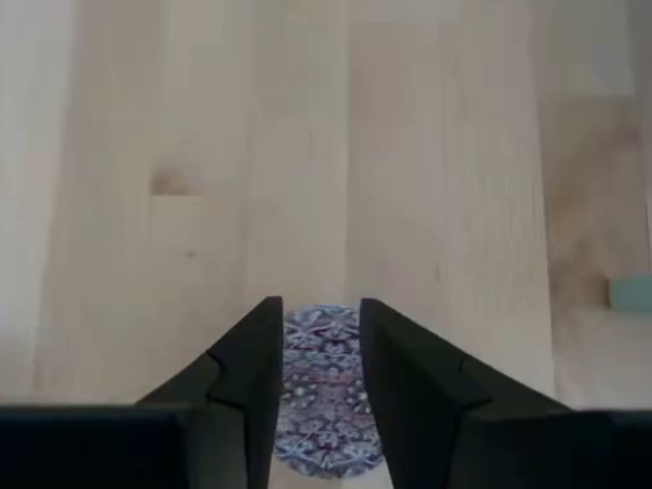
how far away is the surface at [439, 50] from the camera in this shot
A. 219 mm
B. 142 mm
A. 219 mm

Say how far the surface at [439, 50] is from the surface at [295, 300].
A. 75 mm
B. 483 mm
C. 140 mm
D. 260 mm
C. 140 mm

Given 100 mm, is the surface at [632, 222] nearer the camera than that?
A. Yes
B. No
B. No

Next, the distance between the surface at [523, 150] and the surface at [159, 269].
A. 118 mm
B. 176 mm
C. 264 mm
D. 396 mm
B. 176 mm

